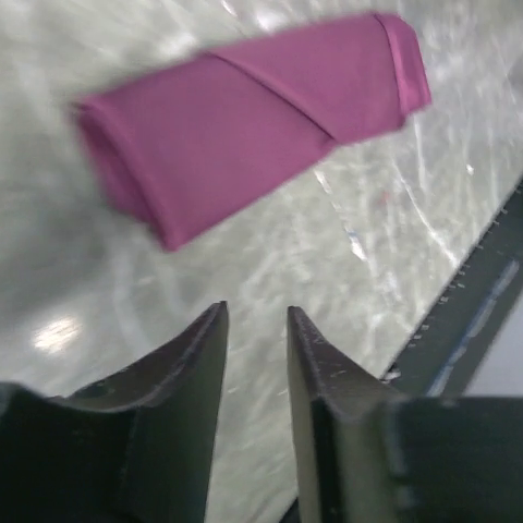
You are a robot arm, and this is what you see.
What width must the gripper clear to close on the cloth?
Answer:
8.4 cm.
